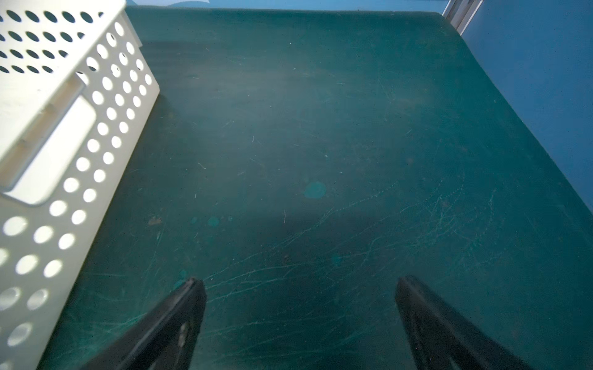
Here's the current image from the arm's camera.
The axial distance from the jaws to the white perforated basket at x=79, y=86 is 7.6 cm.
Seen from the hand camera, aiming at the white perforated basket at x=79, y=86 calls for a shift up.
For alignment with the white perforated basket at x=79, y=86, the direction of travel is left.
